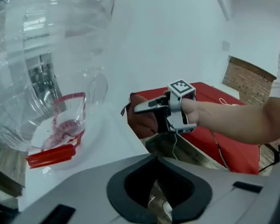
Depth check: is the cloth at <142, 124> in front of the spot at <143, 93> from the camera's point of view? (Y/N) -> Y
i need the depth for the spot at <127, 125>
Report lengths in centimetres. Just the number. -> 22.0
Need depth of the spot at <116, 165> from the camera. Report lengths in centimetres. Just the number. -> 7.5
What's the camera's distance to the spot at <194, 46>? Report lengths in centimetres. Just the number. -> 66.3
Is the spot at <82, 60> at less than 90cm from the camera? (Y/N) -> Y
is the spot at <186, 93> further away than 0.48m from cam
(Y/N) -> N
